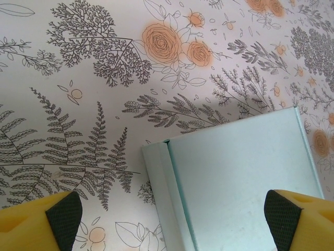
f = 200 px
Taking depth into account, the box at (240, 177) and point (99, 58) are 6 in apart.
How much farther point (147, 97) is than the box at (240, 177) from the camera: 1 in.
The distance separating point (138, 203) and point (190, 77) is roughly 5 in.
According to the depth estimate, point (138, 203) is 6 in from the camera.
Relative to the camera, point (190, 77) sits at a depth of 8 in.
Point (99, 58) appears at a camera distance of 6 in.
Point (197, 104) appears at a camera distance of 8 in.
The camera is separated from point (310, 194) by 7 in.
